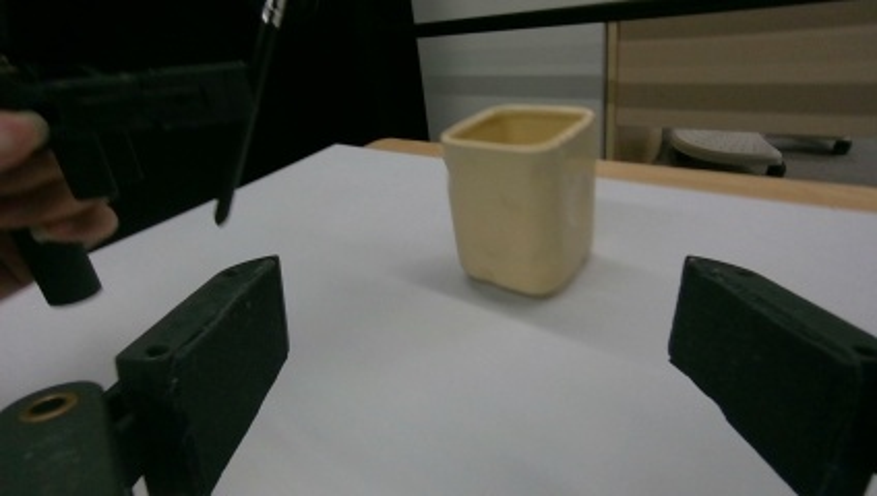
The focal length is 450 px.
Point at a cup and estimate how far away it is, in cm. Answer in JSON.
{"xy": [520, 149], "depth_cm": 25.1}
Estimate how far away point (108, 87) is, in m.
0.182
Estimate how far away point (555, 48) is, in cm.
145.9
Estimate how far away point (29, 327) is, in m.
0.378
